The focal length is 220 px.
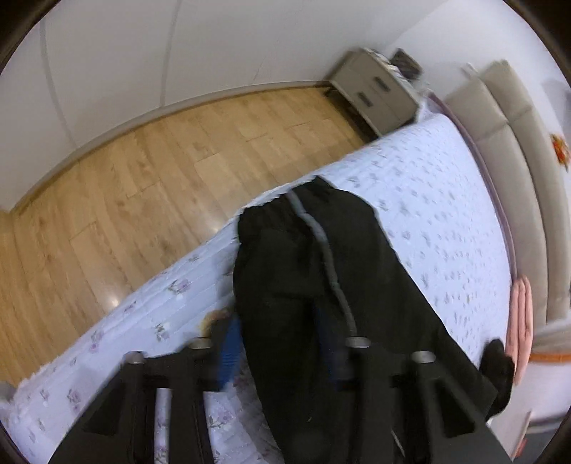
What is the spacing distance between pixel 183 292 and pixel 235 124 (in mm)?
807

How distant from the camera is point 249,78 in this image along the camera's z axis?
696 mm

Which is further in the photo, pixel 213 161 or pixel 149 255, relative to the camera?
pixel 213 161

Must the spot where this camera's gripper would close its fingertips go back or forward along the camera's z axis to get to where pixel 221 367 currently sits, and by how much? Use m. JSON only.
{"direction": "back", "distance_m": 0.058}

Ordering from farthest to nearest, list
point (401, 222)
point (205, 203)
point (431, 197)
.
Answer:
point (205, 203) → point (431, 197) → point (401, 222)

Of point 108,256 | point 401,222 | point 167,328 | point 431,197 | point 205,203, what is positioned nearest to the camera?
point 167,328

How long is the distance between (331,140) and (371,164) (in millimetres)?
852

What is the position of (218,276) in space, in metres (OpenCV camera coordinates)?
(-0.038, 0.020, 0.131)

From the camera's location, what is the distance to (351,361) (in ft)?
0.231

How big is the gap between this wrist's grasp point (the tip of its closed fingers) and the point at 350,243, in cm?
6.5

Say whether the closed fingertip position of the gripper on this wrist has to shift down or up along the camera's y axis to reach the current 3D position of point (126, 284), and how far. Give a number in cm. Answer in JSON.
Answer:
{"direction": "down", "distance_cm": 7.4}

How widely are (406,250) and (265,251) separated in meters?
0.153

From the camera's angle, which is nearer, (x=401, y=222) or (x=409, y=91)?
(x=401, y=222)

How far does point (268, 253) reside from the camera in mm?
134

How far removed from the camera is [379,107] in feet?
2.962

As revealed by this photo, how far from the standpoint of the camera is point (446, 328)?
221mm

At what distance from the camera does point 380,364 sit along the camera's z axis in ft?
0.204

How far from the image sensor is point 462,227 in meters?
0.328

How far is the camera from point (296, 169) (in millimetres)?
824

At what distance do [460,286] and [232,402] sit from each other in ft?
1.184

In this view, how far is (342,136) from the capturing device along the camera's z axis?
102.1 centimetres

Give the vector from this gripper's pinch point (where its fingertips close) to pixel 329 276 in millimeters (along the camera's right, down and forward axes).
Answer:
(31, -14, 6)

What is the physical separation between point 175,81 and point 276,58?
1.359 ft

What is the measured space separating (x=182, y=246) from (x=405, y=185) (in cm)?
55.8

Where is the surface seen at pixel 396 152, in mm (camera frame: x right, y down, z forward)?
(170, -134, 272)

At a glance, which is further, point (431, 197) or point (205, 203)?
point (205, 203)

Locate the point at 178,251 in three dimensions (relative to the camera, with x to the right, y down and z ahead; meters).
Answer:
(-0.285, 0.019, 0.571)
